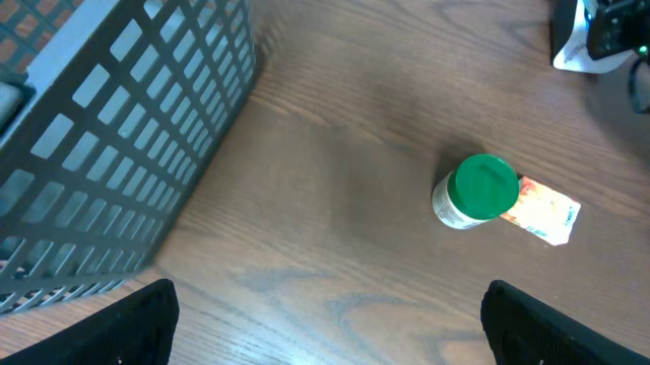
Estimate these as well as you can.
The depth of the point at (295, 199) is 41.2 cm.
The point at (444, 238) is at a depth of 40.0 cm.
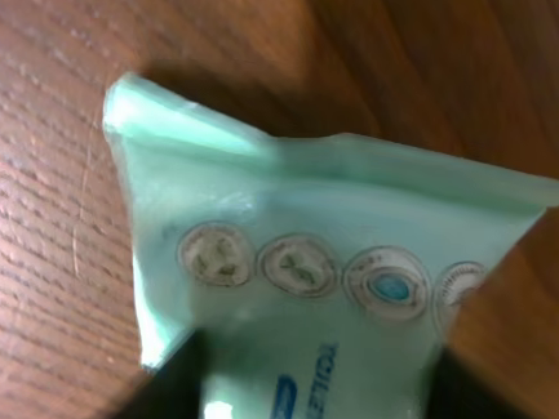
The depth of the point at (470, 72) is 10.4 cm.
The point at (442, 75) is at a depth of 10.1 cm.
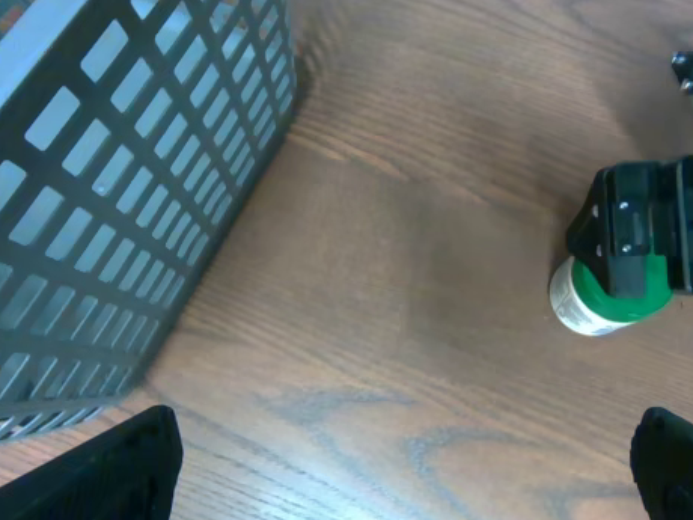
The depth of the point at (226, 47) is 29.4 cm.
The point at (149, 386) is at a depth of 40.5 cm.
